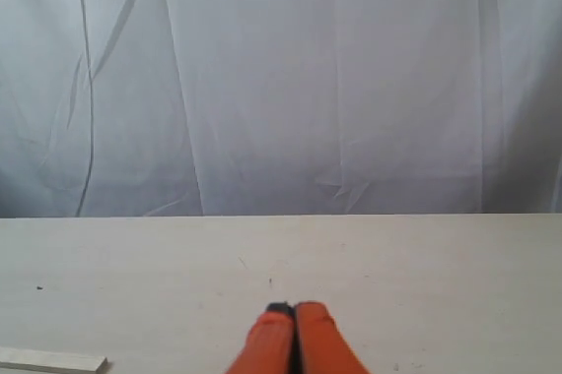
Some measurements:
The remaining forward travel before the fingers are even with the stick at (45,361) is 10.7 in.
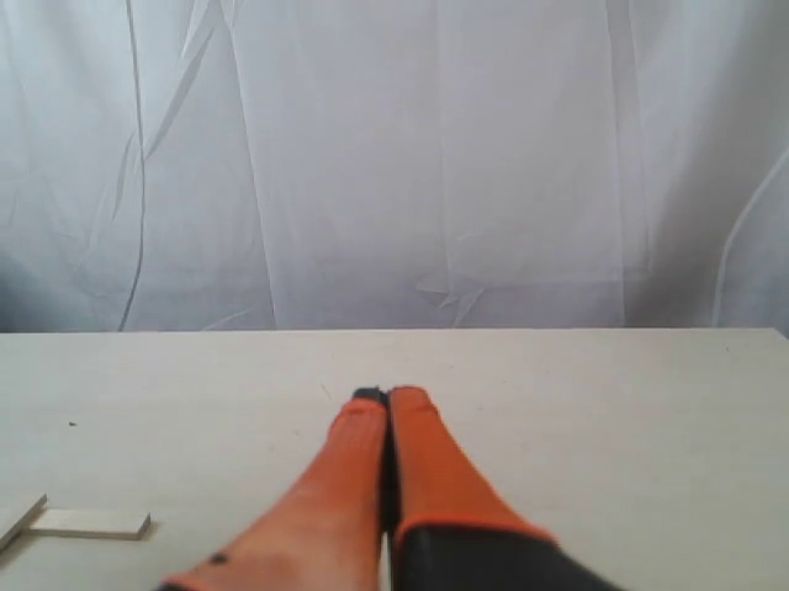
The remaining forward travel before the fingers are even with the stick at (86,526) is 9.7 in.
